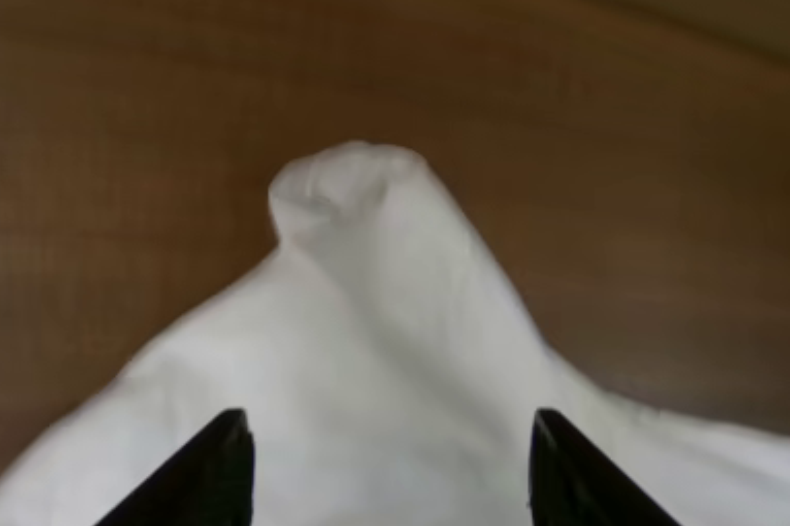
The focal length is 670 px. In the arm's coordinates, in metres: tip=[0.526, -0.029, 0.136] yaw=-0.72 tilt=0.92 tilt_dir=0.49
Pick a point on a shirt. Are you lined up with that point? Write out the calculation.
Shirt: at (376, 287)
Where the gripper would land if lowered straight down: (206, 458)
Error right in the picture ≈ 0.060 m
Error up in the picture ≈ 0.066 m
Picture right, in the arm's axes = (cos(yaw), sin(yaw)) = (cos(-0.72), sin(-0.72)) = (0.752, -0.659)
Picture up, in the arm's axes = (-sin(yaw), cos(yaw)) = (0.659, 0.752)
Move = error right * picture right + error up * picture up = 0.060 * (0.752, -0.659) + 0.066 * (0.659, 0.752) = (0.089, 0.010) m
New position = tip + move = (0.526, -0.029) + (0.089, 0.010) = (0.615, -0.019) m
Distance to move = sqrt(0.089^2 + 0.010^2) = 0.090 m
Lined up (within 0.02 m)? 0.090 >= 0.02, so no
